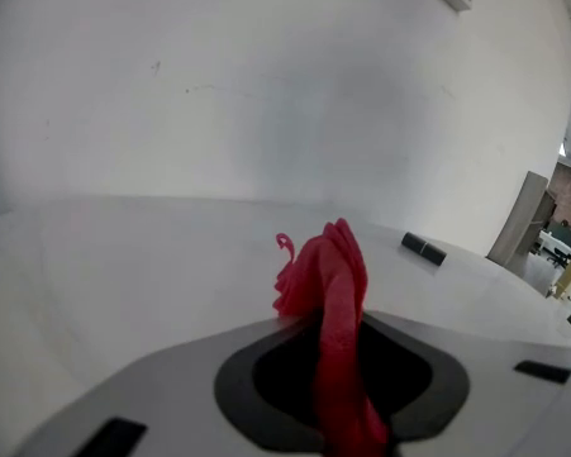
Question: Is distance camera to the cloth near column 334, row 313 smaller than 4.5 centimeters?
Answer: no

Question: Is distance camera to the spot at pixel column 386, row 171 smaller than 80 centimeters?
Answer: yes

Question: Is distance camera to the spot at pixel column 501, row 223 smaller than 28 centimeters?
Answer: no

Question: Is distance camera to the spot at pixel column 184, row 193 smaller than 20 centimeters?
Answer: no

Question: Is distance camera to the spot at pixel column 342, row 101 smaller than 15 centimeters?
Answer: no

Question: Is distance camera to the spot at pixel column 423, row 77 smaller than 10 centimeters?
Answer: no

